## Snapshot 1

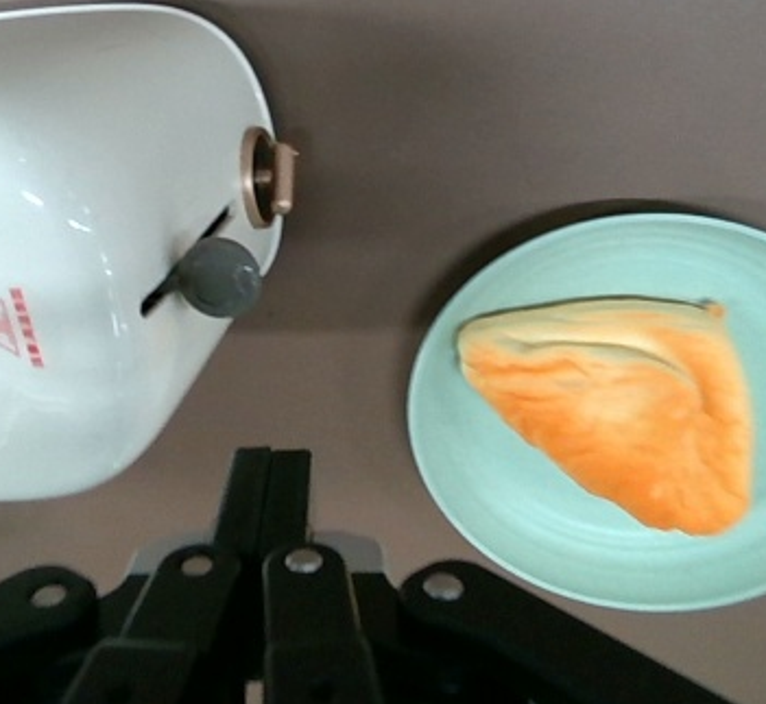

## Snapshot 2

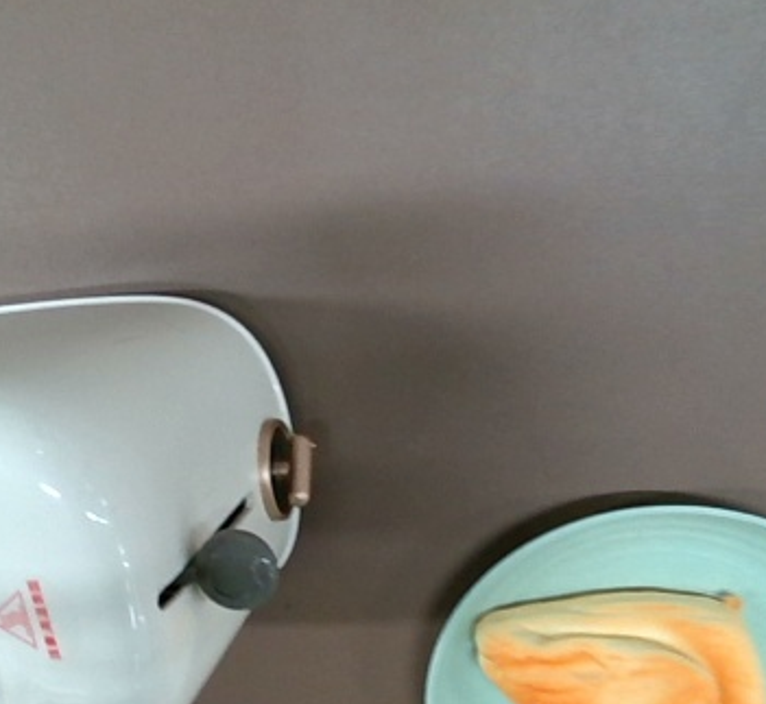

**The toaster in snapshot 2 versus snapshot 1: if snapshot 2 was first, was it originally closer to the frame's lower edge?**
yes

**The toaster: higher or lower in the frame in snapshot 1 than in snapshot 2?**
higher

